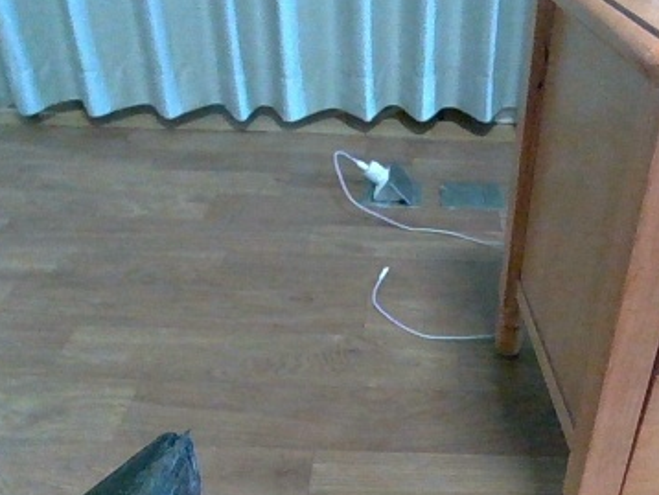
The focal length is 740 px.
the spot at pixel (15,365)/the spot at pixel (214,207) farther from lens = The spot at pixel (214,207).
the spot at pixel (466,341)/the spot at pixel (332,159) farther from lens = The spot at pixel (332,159).
the spot at pixel (234,69)/the spot at pixel (278,199) farther from lens = The spot at pixel (234,69).
sensor-to-spot at pixel (529,365) distance = 0.96 m.
direct distance the spot at pixel (466,341)–the spot at pixel (332,159) = 0.70 m.
true distance the spot at pixel (529,365) to the spot at pixel (15,365) = 0.68 m.
